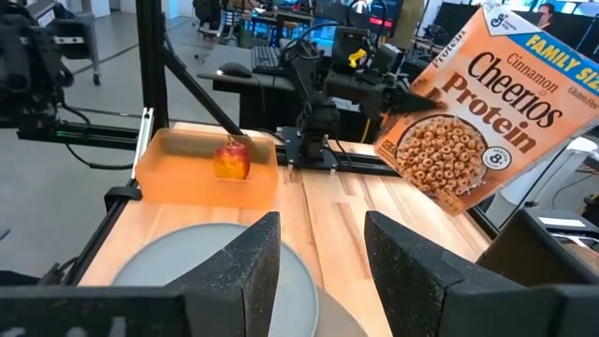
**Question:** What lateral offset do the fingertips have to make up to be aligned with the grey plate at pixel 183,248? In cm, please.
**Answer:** left by 18.2

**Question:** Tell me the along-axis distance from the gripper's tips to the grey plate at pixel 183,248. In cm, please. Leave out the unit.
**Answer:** 29.4

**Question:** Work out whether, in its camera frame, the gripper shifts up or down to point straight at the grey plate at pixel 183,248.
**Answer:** down

